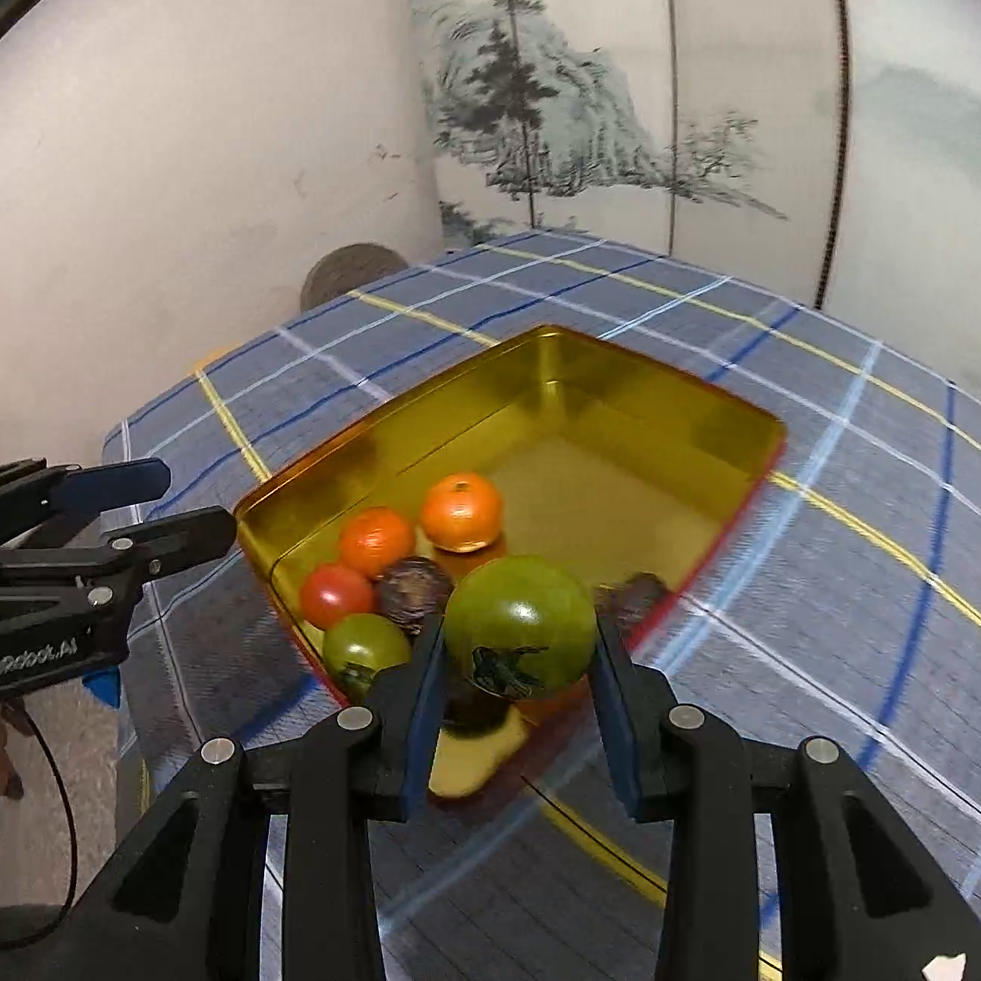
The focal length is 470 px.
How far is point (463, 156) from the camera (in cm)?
127.4
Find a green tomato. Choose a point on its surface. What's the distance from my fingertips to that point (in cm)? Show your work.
Where the fingertips would meet: pixel (520, 638), depth ≈ 12.9 cm
Green tomato: pixel (519, 625), depth ≈ 9.9 cm
Ahead = object depth - fingertip depth = 9.9 - 12.9 = -3.0 cm
Right of the fingertips ≈ 0.0 cm
Down from the fingertips ≈ -1.2 cm
Straight-line distance = √(ahead² + right² + down²) = √((-3.0)² + 0.0² + (-1.2)²) = 3.2 cm
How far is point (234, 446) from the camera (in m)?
0.316
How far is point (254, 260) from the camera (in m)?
1.244
